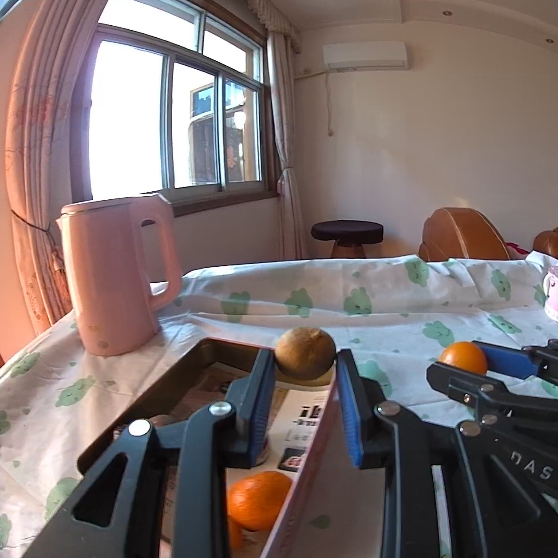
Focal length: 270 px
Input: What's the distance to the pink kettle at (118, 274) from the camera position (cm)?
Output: The range from the camera to the pink kettle at (118, 274) is 30 cm.
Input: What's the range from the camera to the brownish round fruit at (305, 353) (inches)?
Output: The distance between the lens and the brownish round fruit at (305, 353) is 4 in.
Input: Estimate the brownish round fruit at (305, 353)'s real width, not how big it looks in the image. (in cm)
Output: The estimated width of the brownish round fruit at (305, 353) is 3 cm.
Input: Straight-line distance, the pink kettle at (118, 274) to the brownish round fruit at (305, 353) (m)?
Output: A string stretched from the pink kettle at (118, 274) to the brownish round fruit at (305, 353) would measure 0.32 m.
